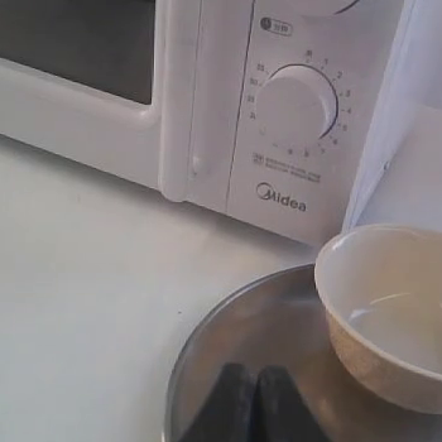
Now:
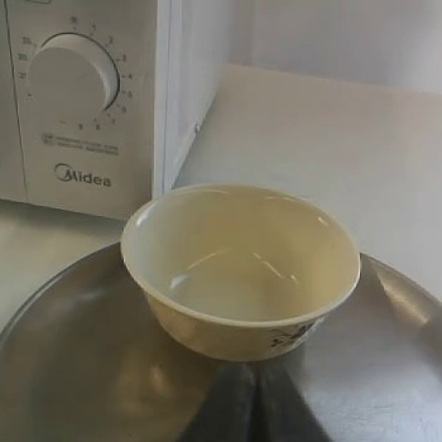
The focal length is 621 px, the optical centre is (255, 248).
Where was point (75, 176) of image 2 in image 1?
[274, 196]
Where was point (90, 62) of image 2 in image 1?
[316, 94]
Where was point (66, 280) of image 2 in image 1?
[252, 294]
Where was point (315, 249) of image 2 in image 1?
out of view
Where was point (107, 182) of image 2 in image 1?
[303, 207]
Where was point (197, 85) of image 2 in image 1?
[398, 124]
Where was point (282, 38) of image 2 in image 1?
out of view
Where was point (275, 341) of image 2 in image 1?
out of view
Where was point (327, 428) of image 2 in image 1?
out of view
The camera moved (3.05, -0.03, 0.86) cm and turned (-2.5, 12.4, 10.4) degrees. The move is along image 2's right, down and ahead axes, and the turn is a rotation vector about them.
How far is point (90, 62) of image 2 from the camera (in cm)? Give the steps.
Match in image 1: (316, 94)
Lens distortion: small
Without the rotation = (316, 94) rotated by (2.5, -12.4, -10.4) degrees = (150, 67)
Shift in x = 150 - 90 = 60 px
Pixels from centre = 150 - 255 = -105 px
Depth = (focal length * move right - pixels from centre * move ahead) / shift = (621 * 3.05 - (-105) * 0.86) / 60 = (1894.05 - (-90.3)) / 60 = 1984.35 / 60 = 33.1 cm
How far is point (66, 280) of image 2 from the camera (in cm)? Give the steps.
Match in image 1: (252, 294)
Lens distortion: small
Without the rotation = (252, 294) rotated by (2.5, -12.4, -10.4) degrees = (122, 280)
Shift in x = 122 - 66 = 56 px
Pixels from centre = 122 - 255 = -133 px
Depth = (focal length * move right - pixels from centre * move ahead) / shift = (621 * 3.05 - (-133) * 0.86) / 56 = (1894.05 - (-114.38)) / 56 = 2008.43 / 56 = 35.9 cm
